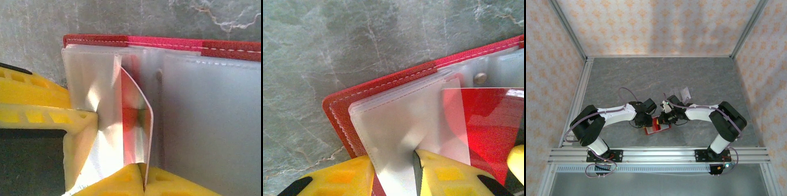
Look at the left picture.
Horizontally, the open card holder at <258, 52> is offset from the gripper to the right.
